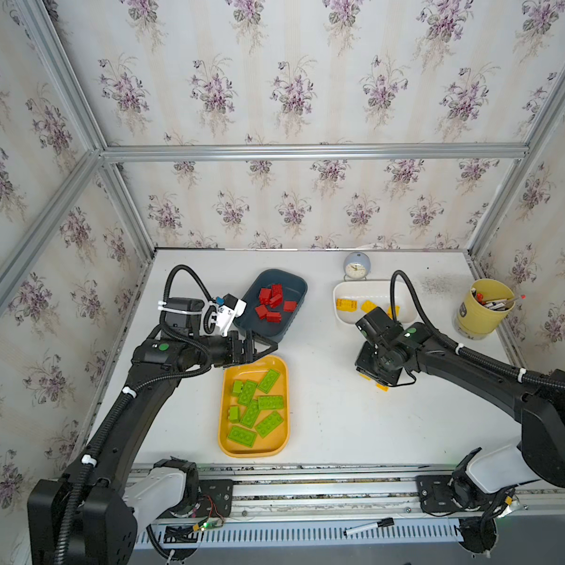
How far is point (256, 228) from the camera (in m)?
1.229
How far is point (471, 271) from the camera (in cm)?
121.8
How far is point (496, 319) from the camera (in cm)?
94.8
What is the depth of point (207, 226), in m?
1.215
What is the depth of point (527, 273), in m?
1.035
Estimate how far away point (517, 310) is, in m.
1.075
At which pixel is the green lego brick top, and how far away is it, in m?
(264, 402), 0.858 m
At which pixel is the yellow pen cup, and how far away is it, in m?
(487, 302), 0.987 m
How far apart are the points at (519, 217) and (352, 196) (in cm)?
52.1
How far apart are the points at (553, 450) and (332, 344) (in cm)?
61.3
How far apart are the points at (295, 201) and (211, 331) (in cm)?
62.9
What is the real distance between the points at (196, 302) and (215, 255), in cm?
65.6
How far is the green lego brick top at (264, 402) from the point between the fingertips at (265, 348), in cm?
18.8
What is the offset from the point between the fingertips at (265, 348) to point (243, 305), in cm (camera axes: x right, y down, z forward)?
-4.6, -9.6, -2.0
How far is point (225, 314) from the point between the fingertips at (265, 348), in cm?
11.7
